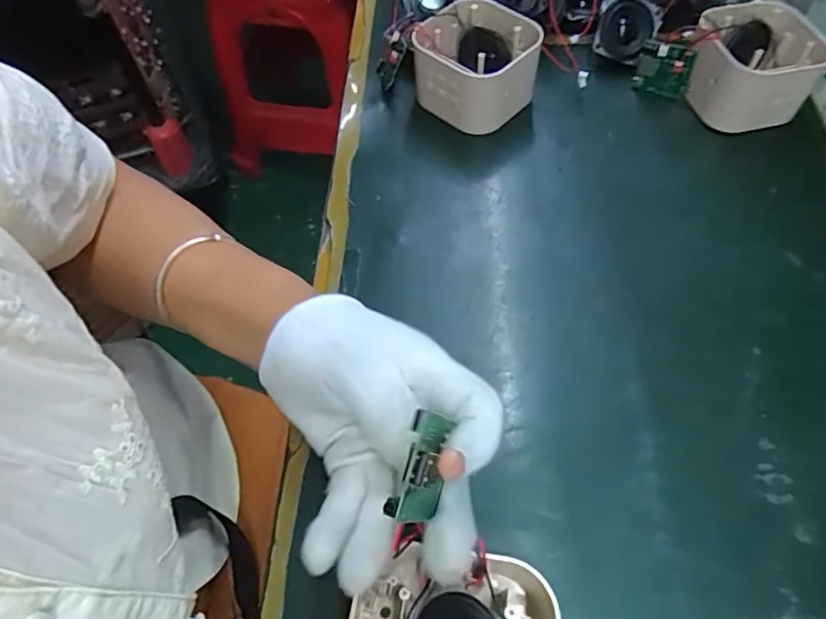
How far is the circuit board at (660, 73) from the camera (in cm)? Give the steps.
Opposite edges: (676, 40), (660, 97)
Real span: about 5.1 cm
Span in the image = sqrt((676 - 660)^2 + (97 - 40)^2) = 59 px
Focal length: about 560 px
Distance from the camera = focal length * real span / span in the image = 560 * 5.1 / 59 = 48.4 cm
